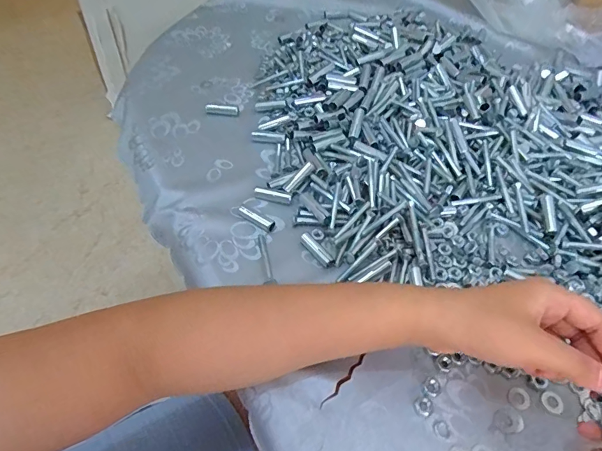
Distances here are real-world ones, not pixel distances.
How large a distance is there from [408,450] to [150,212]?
1.053 feet

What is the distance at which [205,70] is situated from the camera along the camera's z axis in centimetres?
57.9

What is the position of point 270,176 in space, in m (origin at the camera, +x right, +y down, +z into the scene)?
(-0.032, -0.053, 0.437)

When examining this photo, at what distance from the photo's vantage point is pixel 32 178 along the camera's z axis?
1372 millimetres

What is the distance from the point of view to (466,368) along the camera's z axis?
328 mm

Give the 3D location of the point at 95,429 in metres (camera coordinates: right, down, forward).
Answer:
(-0.139, 0.139, 0.278)

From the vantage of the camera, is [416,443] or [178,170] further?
[178,170]

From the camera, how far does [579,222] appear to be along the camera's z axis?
0.40 metres

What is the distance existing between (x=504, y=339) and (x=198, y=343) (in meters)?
0.20

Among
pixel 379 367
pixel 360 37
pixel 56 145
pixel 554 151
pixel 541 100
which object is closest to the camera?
pixel 379 367

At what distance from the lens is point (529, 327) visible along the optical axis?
0.25m

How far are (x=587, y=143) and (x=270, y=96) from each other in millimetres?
377

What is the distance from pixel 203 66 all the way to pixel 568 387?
0.56 m

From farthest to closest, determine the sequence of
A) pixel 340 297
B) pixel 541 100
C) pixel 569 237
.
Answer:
1. pixel 541 100
2. pixel 569 237
3. pixel 340 297

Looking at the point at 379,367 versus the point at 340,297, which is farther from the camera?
the point at 379,367

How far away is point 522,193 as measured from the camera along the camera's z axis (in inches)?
16.73

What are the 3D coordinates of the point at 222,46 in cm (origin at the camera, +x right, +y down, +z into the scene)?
(-11.6, -26.6, 60.7)

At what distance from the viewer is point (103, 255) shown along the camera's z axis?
4.106 feet

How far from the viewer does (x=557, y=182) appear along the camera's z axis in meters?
0.43

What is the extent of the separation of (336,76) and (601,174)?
31.8 centimetres

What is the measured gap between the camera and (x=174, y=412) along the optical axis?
1.570 feet

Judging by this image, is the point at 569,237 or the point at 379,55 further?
the point at 379,55

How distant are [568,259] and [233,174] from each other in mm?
340
